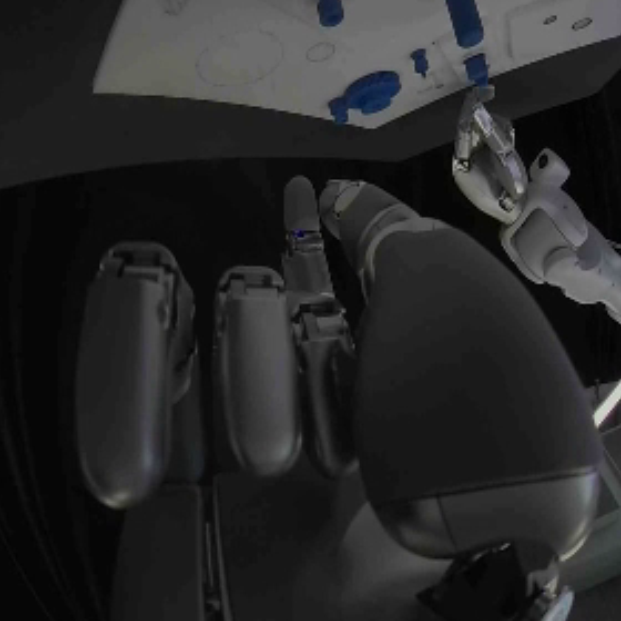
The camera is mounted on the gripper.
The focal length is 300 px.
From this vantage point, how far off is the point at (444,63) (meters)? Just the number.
0.243
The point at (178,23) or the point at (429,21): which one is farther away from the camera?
point at (429,21)
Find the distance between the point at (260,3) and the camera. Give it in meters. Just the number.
0.129
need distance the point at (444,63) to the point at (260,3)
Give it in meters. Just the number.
0.216
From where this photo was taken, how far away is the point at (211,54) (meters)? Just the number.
0.160
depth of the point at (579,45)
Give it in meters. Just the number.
0.196
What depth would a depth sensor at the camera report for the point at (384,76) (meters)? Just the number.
0.242
